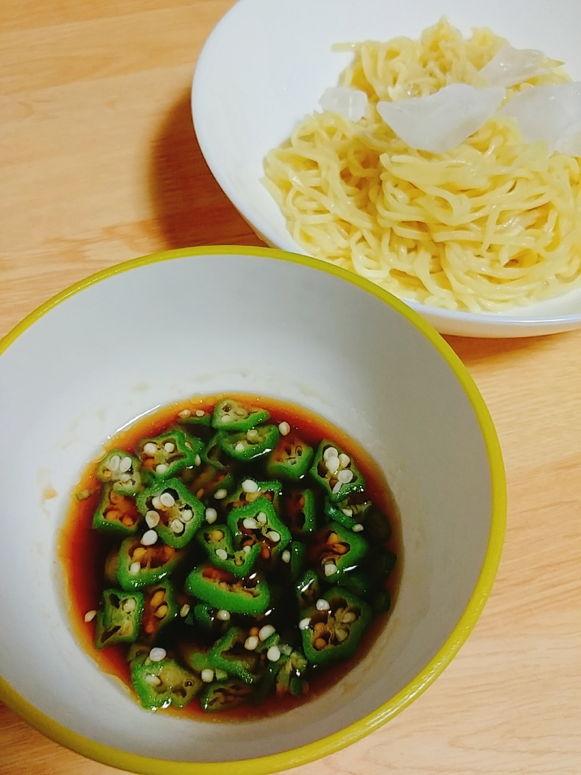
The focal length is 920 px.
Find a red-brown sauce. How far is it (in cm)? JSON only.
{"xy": [98, 546], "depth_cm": 23.3}
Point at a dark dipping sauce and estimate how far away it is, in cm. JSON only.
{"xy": [277, 572], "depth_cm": 23.1}
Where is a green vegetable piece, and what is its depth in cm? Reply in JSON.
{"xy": [229, 591], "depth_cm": 22.5}
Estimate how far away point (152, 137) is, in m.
0.312
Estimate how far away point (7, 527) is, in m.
0.215
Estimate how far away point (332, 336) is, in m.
0.240
